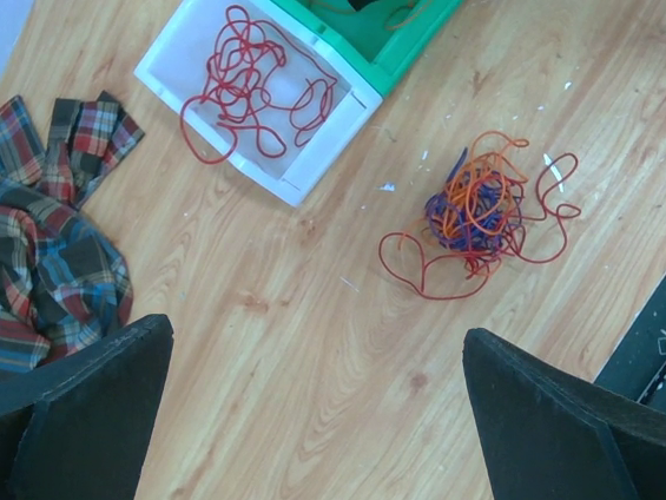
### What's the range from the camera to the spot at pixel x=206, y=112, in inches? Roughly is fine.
18

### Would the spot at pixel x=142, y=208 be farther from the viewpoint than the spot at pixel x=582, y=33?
Yep

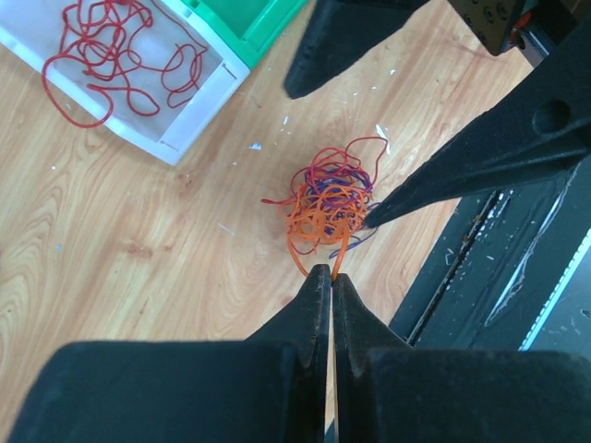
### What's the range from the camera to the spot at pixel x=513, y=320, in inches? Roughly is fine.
18

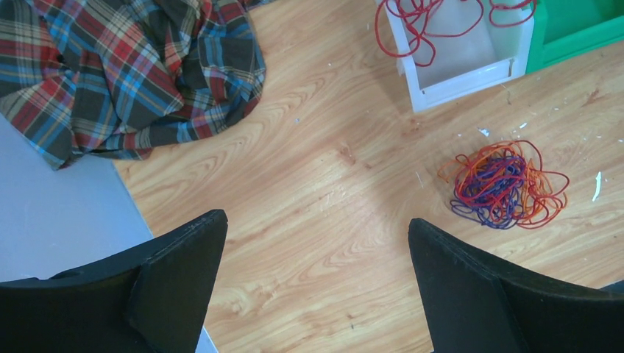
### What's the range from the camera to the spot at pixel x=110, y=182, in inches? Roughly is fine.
19

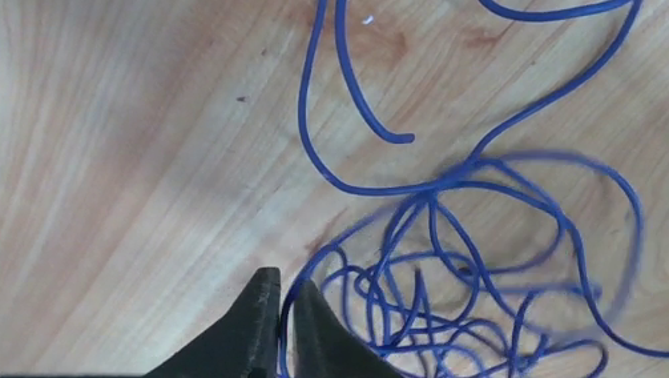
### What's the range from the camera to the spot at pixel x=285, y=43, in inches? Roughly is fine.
6

